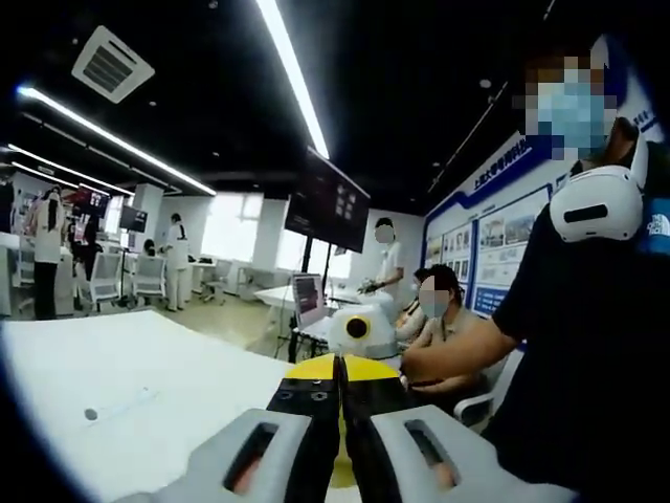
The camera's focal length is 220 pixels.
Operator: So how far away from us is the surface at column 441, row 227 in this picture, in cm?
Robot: Depth: 349.3 cm.
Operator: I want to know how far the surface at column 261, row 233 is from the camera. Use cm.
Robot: About 500.5 cm.
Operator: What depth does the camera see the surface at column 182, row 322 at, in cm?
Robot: Somewhere near 249.9 cm.
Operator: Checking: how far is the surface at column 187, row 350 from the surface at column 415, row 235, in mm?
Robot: I'd say 4662 mm.
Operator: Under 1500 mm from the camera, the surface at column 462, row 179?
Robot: no
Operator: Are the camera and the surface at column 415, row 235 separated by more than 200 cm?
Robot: yes
